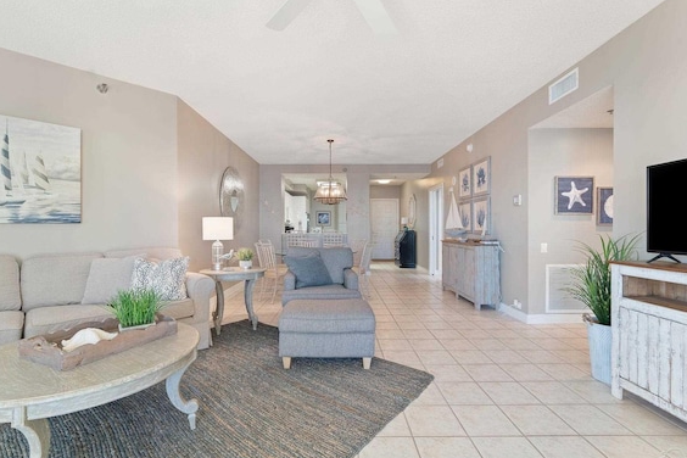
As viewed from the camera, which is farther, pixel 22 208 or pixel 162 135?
pixel 162 135

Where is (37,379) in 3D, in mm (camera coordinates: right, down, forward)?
(-1371, 671, 1451)

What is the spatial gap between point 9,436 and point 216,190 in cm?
368

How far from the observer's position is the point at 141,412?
2.06 meters

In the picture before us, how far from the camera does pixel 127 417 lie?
200cm

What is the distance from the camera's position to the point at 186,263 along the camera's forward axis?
3129mm

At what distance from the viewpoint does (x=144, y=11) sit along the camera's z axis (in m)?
2.32

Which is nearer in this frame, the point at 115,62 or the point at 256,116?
the point at 115,62

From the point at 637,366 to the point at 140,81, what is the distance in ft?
16.0

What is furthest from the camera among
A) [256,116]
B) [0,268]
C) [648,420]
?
[256,116]

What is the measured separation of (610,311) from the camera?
2.52 metres

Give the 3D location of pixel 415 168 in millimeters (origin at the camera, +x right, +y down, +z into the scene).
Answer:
(1730, -1457, 8045)

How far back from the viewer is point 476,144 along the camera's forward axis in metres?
5.39

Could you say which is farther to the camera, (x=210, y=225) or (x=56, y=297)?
(x=210, y=225)

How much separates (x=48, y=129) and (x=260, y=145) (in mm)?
3437

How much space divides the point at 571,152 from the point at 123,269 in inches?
196

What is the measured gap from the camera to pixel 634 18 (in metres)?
2.52

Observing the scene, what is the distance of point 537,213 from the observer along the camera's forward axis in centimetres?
400

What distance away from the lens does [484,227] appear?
5060 millimetres

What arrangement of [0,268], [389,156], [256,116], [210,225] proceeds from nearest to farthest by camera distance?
[0,268], [210,225], [256,116], [389,156]

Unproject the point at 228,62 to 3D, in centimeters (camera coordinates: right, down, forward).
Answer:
(-107, -154, 305)

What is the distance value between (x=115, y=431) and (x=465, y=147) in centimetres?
584

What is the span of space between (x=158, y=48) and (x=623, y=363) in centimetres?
428
